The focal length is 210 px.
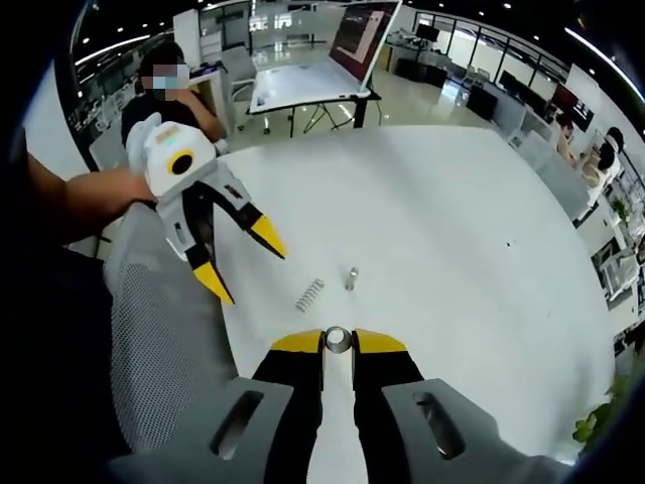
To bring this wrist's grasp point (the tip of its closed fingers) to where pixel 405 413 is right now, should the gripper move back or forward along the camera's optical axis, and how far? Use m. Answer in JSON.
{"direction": "back", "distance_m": 0.084}

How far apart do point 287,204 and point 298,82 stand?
0.33 meters

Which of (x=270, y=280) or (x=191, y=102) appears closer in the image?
(x=270, y=280)

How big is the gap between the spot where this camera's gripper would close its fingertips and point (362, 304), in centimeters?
18.6

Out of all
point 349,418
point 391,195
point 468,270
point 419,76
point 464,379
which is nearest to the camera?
point 349,418

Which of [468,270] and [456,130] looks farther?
[456,130]

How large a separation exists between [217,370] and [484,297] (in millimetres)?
459

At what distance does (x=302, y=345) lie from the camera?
9.0 cm

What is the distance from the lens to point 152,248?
220mm

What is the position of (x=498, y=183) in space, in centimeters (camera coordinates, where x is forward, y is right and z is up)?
(50.3, 52.3, 17.1)

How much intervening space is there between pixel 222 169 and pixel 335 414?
0.34 m

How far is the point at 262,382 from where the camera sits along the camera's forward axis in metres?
0.06

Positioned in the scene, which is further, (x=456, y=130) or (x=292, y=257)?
(x=456, y=130)

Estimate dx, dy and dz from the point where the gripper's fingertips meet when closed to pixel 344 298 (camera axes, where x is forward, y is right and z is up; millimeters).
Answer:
(181, 15, -29)

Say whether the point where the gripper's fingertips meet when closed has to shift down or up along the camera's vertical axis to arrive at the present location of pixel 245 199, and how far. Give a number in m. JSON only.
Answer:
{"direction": "up", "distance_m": 0.102}

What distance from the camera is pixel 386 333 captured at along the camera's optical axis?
27.9 centimetres

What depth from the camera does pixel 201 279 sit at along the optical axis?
178 millimetres

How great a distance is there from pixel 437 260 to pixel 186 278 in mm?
420

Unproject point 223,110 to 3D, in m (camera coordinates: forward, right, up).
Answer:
(1.667, -1.082, 1.272)

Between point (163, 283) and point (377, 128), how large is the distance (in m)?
0.66

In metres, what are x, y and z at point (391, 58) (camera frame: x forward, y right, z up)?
(3.519, 1.397, 4.136)

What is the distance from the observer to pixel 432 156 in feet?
1.73

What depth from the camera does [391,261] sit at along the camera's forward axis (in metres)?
0.34

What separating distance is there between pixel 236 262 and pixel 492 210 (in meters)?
0.59

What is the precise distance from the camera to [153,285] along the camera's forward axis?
0.683 feet

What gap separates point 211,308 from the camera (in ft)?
0.95

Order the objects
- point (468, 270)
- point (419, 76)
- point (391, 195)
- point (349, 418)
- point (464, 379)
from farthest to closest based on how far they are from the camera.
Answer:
1. point (419, 76)
2. point (391, 195)
3. point (468, 270)
4. point (464, 379)
5. point (349, 418)
